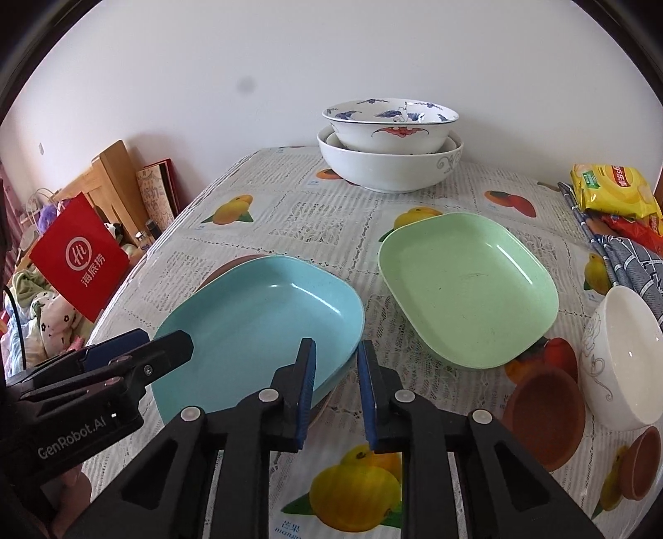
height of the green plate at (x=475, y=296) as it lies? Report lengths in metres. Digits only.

0.025

